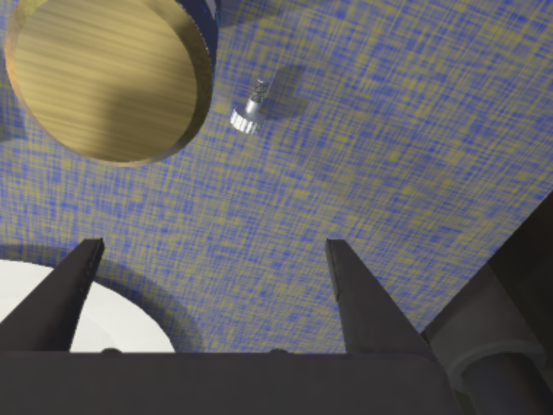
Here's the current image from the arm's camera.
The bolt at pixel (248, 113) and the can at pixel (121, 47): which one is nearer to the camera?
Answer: The can.
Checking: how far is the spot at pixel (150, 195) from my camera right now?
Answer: ~29 cm.
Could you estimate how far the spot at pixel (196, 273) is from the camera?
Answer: ~34 cm.
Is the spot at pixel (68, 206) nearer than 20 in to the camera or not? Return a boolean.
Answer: True
